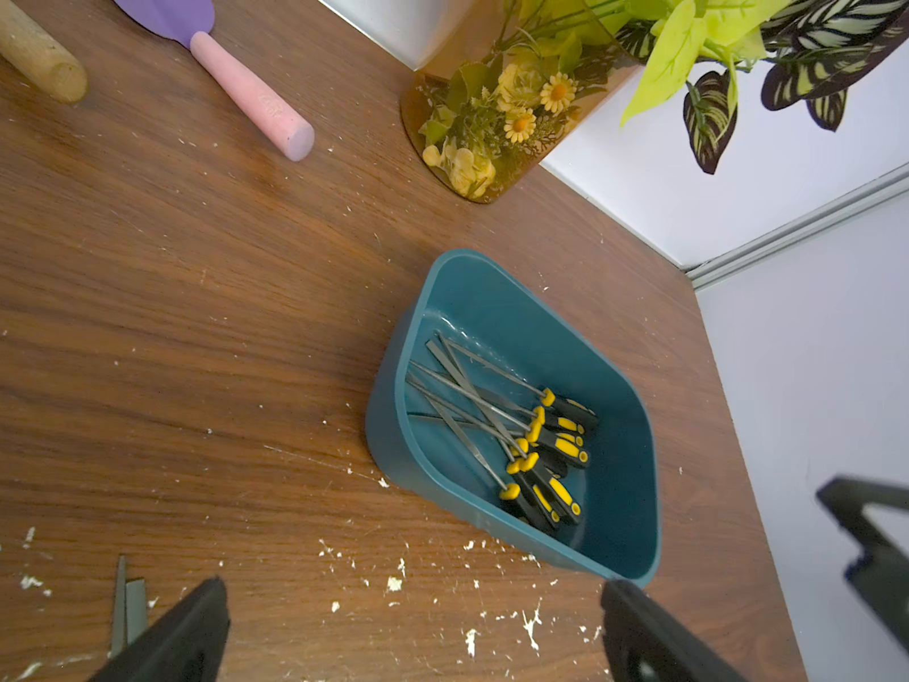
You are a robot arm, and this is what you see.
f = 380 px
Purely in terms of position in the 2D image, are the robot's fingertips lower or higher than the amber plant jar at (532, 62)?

Lower.

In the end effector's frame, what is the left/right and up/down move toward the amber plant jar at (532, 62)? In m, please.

Right: 0.094 m; up: 0.153 m.

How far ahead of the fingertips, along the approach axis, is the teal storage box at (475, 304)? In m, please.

Approximately 0.245 m.

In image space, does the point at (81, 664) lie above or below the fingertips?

Below.

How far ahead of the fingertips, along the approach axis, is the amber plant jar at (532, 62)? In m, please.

Approximately 0.300 m.

